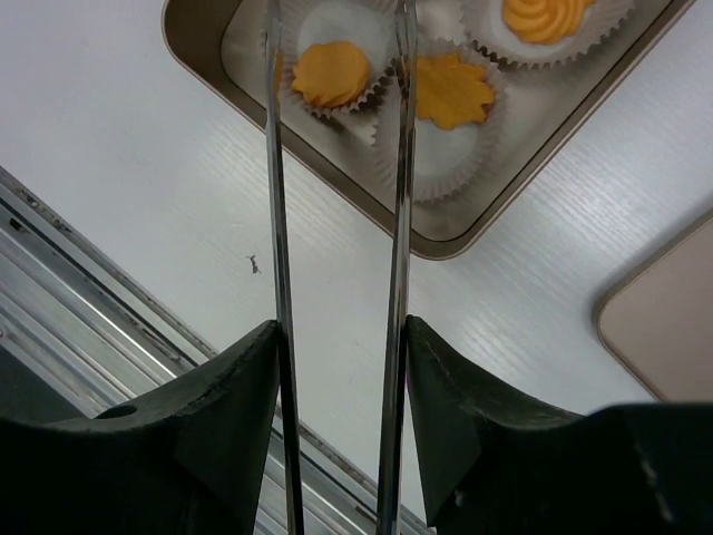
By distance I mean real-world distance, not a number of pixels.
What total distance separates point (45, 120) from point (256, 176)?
6.25 inches

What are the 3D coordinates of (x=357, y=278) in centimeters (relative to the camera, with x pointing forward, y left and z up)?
(27.7, 0.1, -0.5)

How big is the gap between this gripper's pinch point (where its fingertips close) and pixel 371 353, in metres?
0.14

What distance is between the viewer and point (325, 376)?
0.983 ft

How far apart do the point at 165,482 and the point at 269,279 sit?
9.20 inches

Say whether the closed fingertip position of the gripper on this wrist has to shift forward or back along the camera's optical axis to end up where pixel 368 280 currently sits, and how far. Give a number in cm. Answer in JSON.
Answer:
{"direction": "forward", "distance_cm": 12.7}

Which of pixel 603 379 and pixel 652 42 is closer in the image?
pixel 652 42

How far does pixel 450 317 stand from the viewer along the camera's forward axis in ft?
0.88

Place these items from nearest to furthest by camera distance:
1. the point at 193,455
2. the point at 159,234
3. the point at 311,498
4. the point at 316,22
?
the point at 193,455 < the point at 316,22 < the point at 159,234 < the point at 311,498

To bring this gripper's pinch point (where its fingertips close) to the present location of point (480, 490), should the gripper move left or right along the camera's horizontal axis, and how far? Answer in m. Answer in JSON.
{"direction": "right", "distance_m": 0.022}

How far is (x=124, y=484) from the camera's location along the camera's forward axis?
54 mm

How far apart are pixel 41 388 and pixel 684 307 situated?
0.46 metres

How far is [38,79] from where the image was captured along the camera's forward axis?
29.1 centimetres

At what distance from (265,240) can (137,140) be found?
4.23 inches

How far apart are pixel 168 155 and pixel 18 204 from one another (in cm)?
13.4

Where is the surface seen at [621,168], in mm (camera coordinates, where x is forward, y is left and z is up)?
(229, -138, 54)

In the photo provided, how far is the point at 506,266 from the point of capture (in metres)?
0.26

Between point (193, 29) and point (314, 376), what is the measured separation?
0.22 m

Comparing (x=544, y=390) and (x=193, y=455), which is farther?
(x=544, y=390)

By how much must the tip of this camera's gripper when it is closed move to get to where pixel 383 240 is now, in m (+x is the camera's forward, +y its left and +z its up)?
(0.118, -0.020, 0.038)

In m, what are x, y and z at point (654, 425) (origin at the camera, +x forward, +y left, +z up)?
(0.033, -0.022, -0.012)

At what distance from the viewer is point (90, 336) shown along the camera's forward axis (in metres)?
0.33

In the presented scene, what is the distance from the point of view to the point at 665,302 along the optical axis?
0.24 metres

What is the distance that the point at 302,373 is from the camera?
303 mm

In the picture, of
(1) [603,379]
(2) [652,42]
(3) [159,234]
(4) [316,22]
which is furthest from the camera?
(3) [159,234]

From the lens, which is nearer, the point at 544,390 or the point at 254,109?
the point at 254,109

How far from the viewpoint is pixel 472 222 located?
252 millimetres
